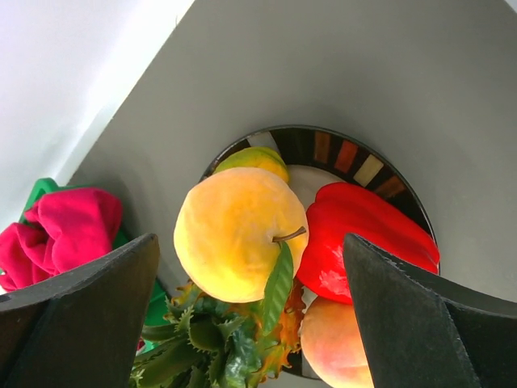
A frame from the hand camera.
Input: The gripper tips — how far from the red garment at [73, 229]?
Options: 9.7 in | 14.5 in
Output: 9.7 in
